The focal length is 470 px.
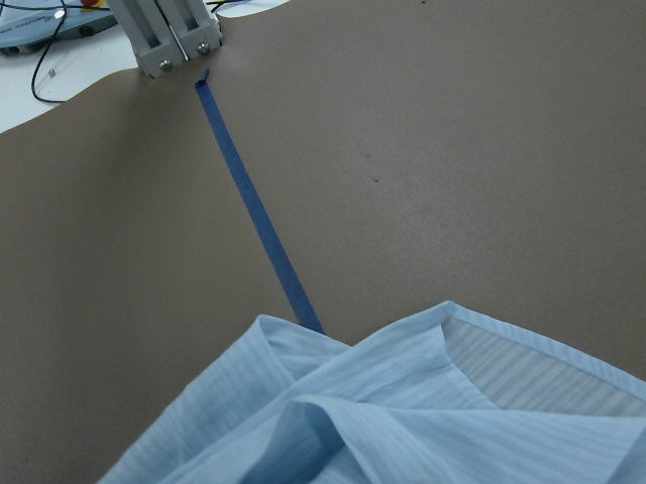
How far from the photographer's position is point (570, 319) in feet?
0.73

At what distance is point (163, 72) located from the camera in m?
0.38

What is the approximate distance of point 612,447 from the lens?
7.46 inches

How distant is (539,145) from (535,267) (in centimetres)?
8.2

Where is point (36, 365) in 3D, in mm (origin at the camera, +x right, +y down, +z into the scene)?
(-165, 72, 267)

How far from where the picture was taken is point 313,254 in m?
0.27

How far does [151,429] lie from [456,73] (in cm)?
28.6

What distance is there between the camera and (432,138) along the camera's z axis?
0.30 metres

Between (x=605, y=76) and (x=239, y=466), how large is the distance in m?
0.31

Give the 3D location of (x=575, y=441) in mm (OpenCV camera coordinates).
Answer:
(105, 84, 193)

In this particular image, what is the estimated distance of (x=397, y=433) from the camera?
202mm

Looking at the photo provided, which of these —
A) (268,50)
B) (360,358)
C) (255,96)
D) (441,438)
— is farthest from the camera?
(268,50)

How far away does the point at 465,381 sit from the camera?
214mm

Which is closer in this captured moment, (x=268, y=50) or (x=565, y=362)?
(x=565, y=362)

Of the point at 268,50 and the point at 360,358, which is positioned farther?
the point at 268,50

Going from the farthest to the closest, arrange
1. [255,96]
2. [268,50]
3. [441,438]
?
[268,50], [255,96], [441,438]

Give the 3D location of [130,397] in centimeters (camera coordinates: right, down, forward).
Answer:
(-10.2, 8.3, 24.6)

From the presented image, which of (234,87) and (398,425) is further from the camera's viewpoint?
(234,87)

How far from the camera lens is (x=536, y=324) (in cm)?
22.4

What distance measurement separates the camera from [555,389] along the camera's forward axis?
0.21m

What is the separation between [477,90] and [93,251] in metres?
0.27

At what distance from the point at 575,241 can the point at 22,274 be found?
1.099 feet

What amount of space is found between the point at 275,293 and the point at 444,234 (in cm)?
10.0
